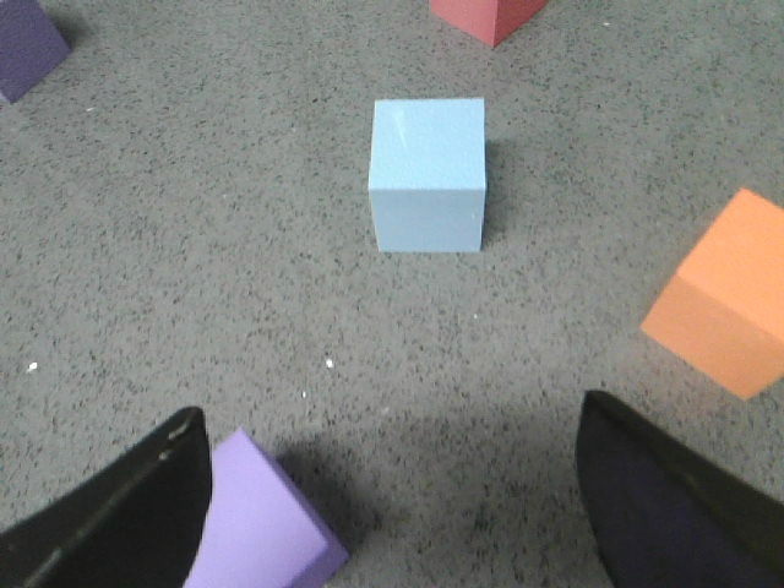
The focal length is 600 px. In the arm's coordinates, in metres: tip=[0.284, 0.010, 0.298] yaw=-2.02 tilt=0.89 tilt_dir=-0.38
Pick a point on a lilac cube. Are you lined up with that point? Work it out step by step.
Lilac cube: at (265, 539)
Going straight down, the gripper lands at: (440, 554)
Error right in the picture: about -0.064 m
Error up in the picture: about 0.000 m
Picture right, in the arm's axes = (cos(yaw), sin(yaw)) = (cos(-2.02), sin(-2.02)) = (-0.434, -0.901)
Picture up, in the arm's axes = (-sin(yaw), cos(yaw)) = (0.901, -0.434)
Move = error right * picture right + error up * picture up = -0.064 * (-0.434, -0.901) + 0.000 * (0.901, -0.434) = (0.028, 0.058) m
Goal = tip + move = (0.284, 0.010) + (0.028, 0.058) = (0.312, 0.068) m
Length of the move = sqrt(0.028^2 + 0.058^2) = 0.064 m
Lined up (within 0.02 m)? 0.064 >= 0.02, so no
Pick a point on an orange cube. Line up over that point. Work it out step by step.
Orange cube: at (717, 315)
Going straight down, the gripper lands at: (440, 554)
Error right in the picture: about 0.129 m
Error up in the picture: about 0.090 m
Picture right, in the arm's axes = (cos(yaw), sin(yaw)) = (cos(-2.02), sin(-2.02)) = (-0.434, -0.901)
Picture up, in the arm's axes = (-sin(yaw), cos(yaw)) = (0.901, -0.434)
Move = error right * picture right + error up * picture up = 0.129 * (-0.434, -0.901) + 0.090 * (0.901, -0.434) = (0.025, -0.155) m
Goal = tip + move = (0.284, 0.010) + (0.025, -0.155) = (0.309, -0.145) m
Length of the move = sqrt(0.025^2 + (-0.155)^2) = 0.157 m
Already lined up (within 0.02 m)? 0.157 >= 0.02, so no
